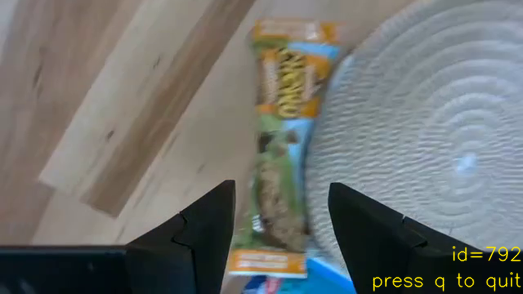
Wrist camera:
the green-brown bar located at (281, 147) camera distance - 13.5 cm
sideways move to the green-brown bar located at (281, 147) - Left 0.1 cm
